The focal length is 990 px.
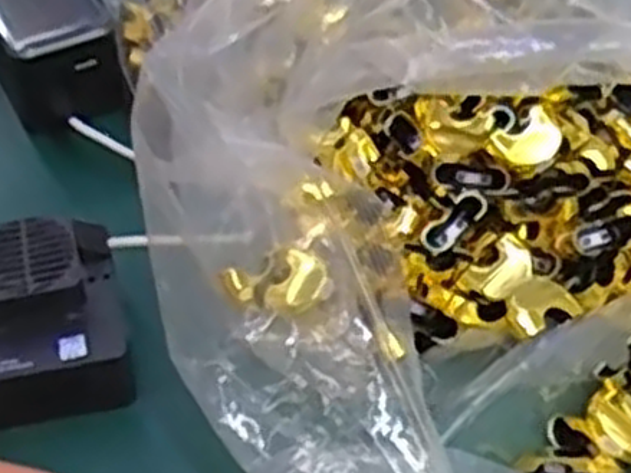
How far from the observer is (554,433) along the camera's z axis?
14.68 inches

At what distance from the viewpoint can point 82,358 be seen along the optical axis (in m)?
0.360

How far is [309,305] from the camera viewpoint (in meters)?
0.376

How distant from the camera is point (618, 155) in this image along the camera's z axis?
42.9 centimetres

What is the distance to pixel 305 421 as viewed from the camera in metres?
0.339

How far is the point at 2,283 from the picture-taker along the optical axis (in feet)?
1.208

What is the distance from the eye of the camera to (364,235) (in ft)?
1.300

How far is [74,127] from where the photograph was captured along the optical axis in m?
0.468

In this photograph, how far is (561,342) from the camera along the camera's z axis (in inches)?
15.18
